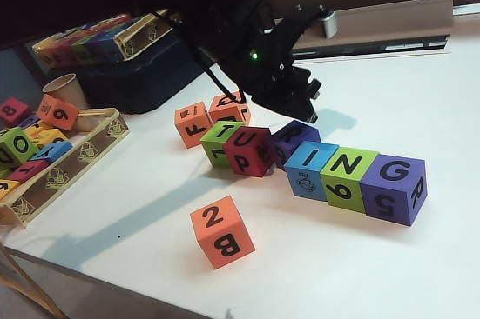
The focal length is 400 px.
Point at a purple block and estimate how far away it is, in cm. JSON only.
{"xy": [394, 188], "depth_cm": 38.5}
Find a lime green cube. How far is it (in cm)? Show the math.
Pixel: (343, 172)
Edges: (339, 206), (352, 148)
Size in the image = √((352 - 339)² + (206 - 148)²) = 59 px
True size ≈ 6.7 cm
Distance from the camera = focal length × true size / size in the image = 400 × 6.7 / 59 = 45.4 cm
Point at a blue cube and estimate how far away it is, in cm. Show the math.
Pixel: (310, 157)
Edges: (301, 197), (314, 142)
Size in the image = √((314 - 301)² + (197 - 142)²) = 57 px
True size ≈ 6.9 cm
Distance from the camera = focal length × true size / size in the image = 400 × 6.9 / 57 = 48.4 cm
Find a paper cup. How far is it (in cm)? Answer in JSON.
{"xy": [64, 88], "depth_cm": 83.7}
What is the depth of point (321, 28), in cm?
46.3
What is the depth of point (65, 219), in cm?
60.9
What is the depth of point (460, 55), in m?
0.641
